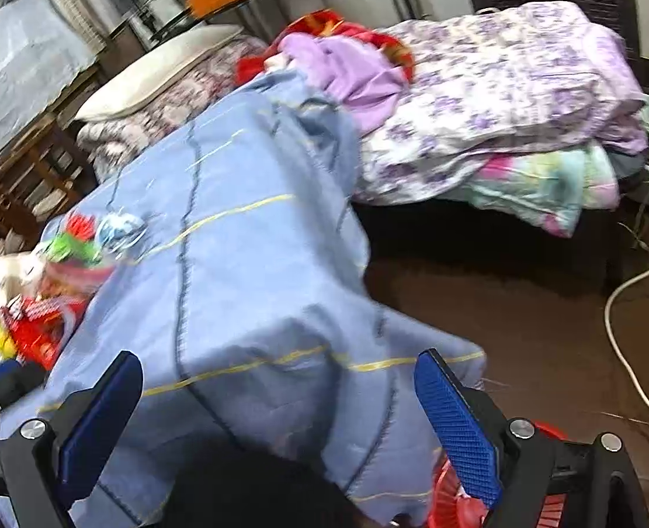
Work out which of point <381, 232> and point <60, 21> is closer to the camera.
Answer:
Point <381, 232>
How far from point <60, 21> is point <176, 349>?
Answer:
Approx. 3635 millimeters
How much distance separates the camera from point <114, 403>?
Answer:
Approx. 84 millimeters
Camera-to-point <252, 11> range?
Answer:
Approx. 1484 millimeters
